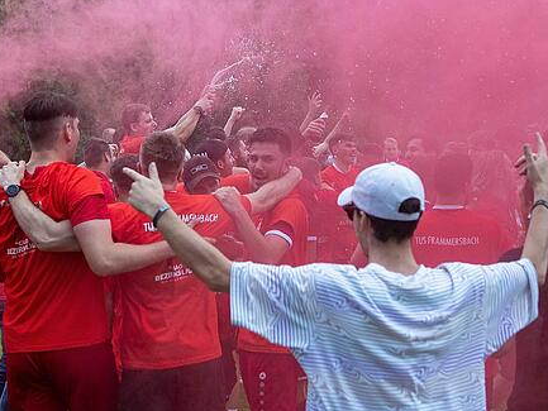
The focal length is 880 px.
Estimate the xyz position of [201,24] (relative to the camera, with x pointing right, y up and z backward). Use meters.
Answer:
(-0.72, 1.81, -8.82)

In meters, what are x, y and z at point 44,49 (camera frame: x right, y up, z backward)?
(-2.26, 1.54, -8.69)

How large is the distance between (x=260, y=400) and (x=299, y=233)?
1.07 meters

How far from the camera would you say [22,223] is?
14.3 feet

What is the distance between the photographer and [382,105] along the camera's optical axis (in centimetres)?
916

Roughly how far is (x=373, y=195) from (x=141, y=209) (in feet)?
2.64

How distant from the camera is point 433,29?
7548 mm

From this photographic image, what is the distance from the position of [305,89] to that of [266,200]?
481 cm

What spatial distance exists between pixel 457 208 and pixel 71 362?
2751 millimetres

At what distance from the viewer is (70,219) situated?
14.3 ft

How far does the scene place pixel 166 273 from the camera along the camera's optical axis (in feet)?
15.1

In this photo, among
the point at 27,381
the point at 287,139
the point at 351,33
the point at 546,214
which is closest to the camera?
the point at 546,214

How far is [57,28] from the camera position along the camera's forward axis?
8581 millimetres

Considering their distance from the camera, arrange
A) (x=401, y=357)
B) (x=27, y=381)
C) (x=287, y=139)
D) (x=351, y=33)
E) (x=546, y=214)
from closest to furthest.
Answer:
(x=401, y=357)
(x=546, y=214)
(x=27, y=381)
(x=287, y=139)
(x=351, y=33)

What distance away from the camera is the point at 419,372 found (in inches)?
114

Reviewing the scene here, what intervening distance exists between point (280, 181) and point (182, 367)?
1.38m

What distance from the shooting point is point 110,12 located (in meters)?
8.71

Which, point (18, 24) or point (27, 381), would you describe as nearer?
point (27, 381)

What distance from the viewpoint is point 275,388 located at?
5.41 m

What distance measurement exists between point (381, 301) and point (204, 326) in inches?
81.3

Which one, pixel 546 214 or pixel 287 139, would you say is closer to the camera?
pixel 546 214

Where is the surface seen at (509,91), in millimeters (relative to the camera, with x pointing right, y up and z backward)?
(2001, 968, -7569)

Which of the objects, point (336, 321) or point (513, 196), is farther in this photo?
point (513, 196)
